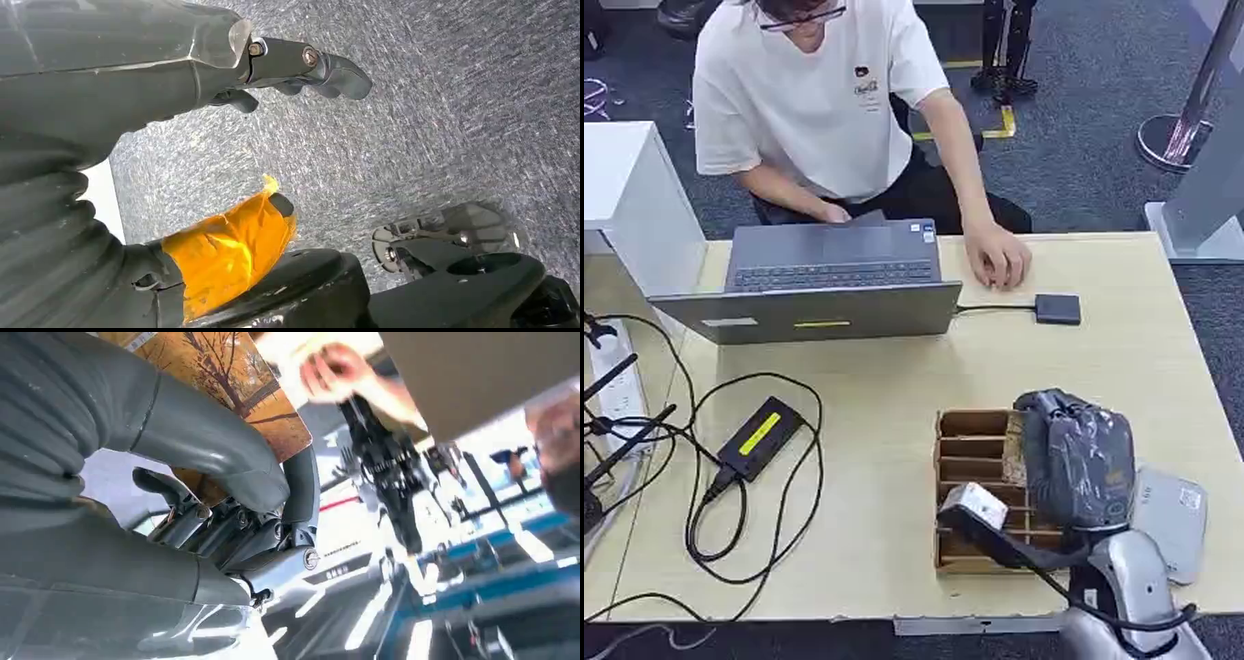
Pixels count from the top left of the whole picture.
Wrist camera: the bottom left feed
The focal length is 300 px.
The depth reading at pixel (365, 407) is 2.16 meters.
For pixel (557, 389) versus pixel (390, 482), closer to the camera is pixel (557, 389).
